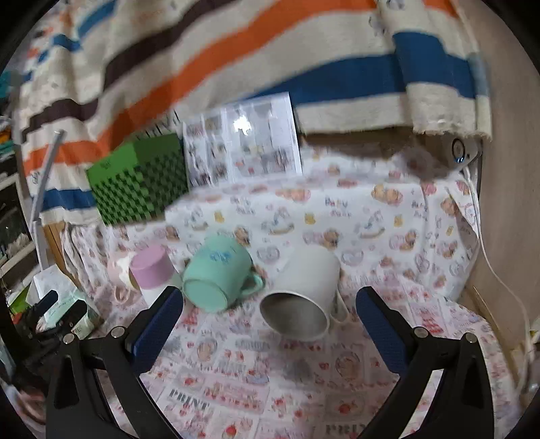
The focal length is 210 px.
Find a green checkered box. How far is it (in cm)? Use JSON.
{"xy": [134, 183], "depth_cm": 28.3}
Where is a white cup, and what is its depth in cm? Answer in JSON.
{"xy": [300, 287], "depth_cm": 20.6}
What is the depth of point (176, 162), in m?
0.36
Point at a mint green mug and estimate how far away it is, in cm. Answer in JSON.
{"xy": [218, 275], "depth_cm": 26.7}
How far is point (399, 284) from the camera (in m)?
0.27
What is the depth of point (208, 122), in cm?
37.1
